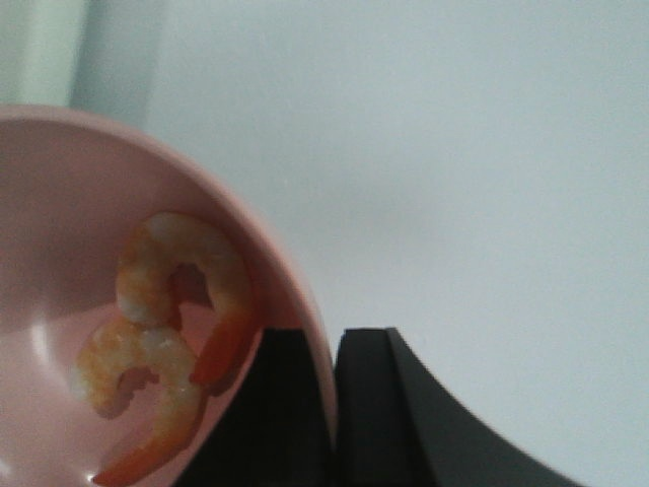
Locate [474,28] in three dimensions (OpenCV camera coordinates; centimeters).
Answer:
(7.3, -9.7, 24.1)

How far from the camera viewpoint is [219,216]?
0.774 ft

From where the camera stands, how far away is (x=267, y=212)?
241 mm

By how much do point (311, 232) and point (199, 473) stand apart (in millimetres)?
174

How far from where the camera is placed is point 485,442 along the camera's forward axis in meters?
0.073

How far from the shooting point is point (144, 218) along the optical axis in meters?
0.156

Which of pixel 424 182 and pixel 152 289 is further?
pixel 424 182

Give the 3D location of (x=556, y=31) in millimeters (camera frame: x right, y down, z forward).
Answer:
(112, -95, 241)

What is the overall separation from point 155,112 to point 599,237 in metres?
0.221

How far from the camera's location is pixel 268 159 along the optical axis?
0.242 metres

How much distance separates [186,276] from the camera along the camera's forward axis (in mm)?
164

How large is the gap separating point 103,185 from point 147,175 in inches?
0.50

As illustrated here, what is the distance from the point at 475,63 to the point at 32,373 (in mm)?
224

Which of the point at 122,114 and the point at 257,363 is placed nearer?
the point at 257,363

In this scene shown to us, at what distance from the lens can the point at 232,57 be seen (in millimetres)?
243

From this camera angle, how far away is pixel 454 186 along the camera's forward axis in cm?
24.1

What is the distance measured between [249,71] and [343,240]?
0.307 ft

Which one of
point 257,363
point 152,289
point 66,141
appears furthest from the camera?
point 152,289

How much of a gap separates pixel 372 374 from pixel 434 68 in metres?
0.186

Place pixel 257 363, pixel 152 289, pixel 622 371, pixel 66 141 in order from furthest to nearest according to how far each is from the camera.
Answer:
pixel 622 371 > pixel 152 289 > pixel 66 141 > pixel 257 363

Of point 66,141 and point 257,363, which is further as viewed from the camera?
point 66,141

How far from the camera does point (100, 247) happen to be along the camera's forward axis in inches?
6.33

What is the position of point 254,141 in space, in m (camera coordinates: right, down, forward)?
(-0.033, -0.044, 0.242)
